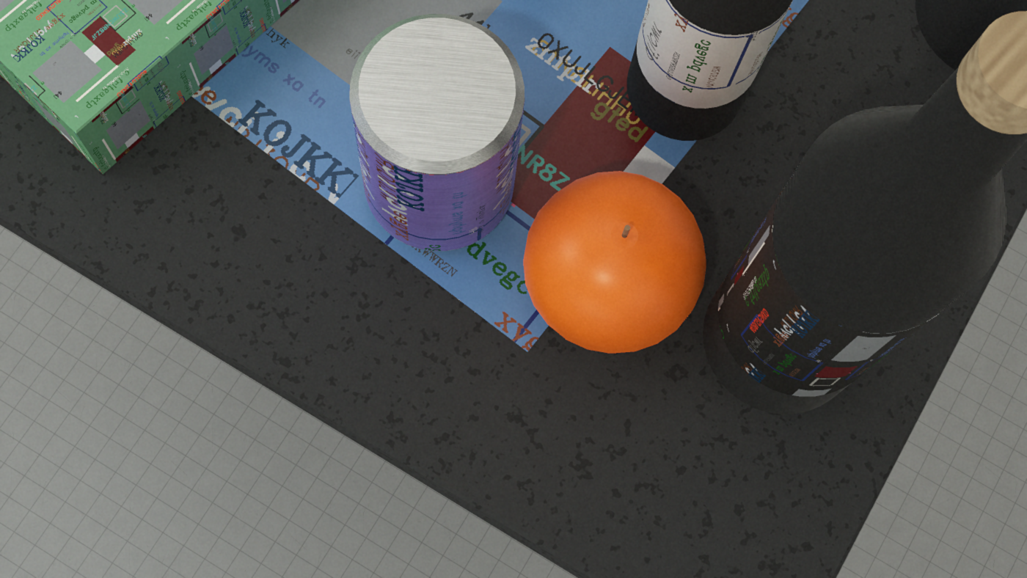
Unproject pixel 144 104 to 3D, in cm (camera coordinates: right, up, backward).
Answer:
(-17.6, 8.8, -65.7)

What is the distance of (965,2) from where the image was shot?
0.669 m

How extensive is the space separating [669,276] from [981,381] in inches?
42.11

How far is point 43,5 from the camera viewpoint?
2.112 ft

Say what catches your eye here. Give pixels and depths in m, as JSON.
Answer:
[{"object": "can", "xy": [437, 129], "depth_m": 0.572}]

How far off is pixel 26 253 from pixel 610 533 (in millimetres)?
1101

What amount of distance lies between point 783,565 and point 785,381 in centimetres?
9.4

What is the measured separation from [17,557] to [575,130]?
1.010 m

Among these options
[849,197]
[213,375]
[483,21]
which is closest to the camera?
[849,197]

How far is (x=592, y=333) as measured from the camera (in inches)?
23.98

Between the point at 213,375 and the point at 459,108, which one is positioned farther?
the point at 213,375

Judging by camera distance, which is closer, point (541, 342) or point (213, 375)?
point (541, 342)

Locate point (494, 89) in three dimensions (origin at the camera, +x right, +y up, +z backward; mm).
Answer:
(-8, 84, -578)

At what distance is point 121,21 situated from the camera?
0.643 m

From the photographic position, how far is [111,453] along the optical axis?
149.0 cm

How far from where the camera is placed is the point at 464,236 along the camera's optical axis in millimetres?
654

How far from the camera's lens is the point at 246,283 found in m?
0.663

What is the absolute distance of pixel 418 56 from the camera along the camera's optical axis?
581 millimetres
